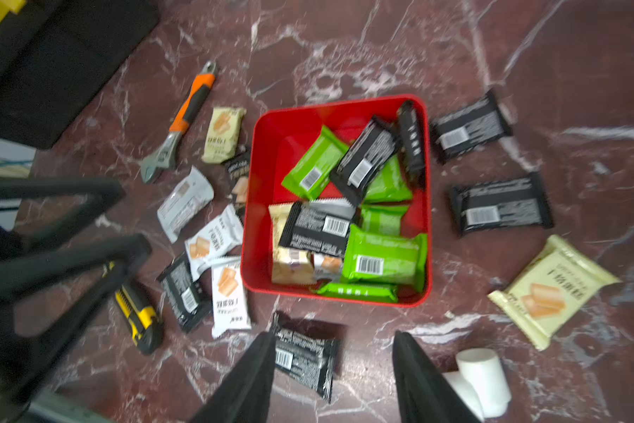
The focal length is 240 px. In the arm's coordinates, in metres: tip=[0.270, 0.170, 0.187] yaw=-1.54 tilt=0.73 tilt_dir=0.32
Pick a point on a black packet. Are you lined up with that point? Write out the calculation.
Black packet: pixel (307, 355)
Spot straight below the gripper: (367, 303)
Error right in the picture ≈ -0.069 m
Error up in the picture ≈ -0.055 m
Picture right, in the arm's axes = (cos(yaw), sin(yaw)) = (cos(-1.54), sin(-1.54)) = (0.031, -1.000)
Picture up, in the arm's axes = (-sin(yaw), cos(yaw)) = (1.000, 0.031)
Move = error right × picture right + error up × picture up = -0.069 × (0.031, -1.000) + (-0.055) × (1.000, 0.031) = (-0.057, 0.067) m
New position = tip + move = (0.270, 0.170) + (-0.057, 0.067) = (0.213, 0.237) m
Length of the move = √((-0.057)² + 0.067²) = 0.088 m
Lined up (within 0.02 m)? 0.088 ≥ 0.02, so no
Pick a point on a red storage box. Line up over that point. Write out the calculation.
Red storage box: pixel (278, 139)
Spot straight below the gripper: (367, 303)
Error right in the picture ≈ -0.117 m
Error up in the picture ≈ 0.183 m
Picture right, in the arm's axes = (cos(yaw), sin(yaw)) = (cos(-1.54), sin(-1.54)) = (0.031, -1.000)
Picture up, in the arm's axes = (-sin(yaw), cos(yaw)) = (1.000, 0.031)
Move = error right × picture right + error up × picture up = -0.117 × (0.031, -1.000) + 0.183 × (1.000, 0.031) = (0.179, 0.123) m
New position = tip + move = (0.270, 0.170) + (0.179, 0.123) = (0.449, 0.293) m
Length of the move = √(0.179² + 0.123²) = 0.217 m
Lined up already (within 0.02 m)? 0.217 ≥ 0.02, so no
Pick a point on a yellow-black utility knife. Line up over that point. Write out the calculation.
Yellow-black utility knife: pixel (137, 311)
Spot straight below the gripper: (367, 303)
Error right in the picture ≈ -0.313 m
Error up in the picture ≈ -0.026 m
Picture right, in the arm's axes = (cos(yaw), sin(yaw)) = (cos(-1.54), sin(-1.54)) = (0.031, -1.000)
Picture up, in the arm's axes = (-sin(yaw), cos(yaw)) = (1.000, 0.031)
Move = error right × picture right + error up × picture up = -0.313 × (0.031, -1.000) + (-0.026) × (1.000, 0.031) = (-0.036, 0.312) m
New position = tip + move = (0.270, 0.170) + (-0.036, 0.312) = (0.234, 0.482) m
Length of the move = √((-0.036)² + 0.312²) = 0.314 m
Lined up already (within 0.02 m)? 0.314 ≥ 0.02, so no
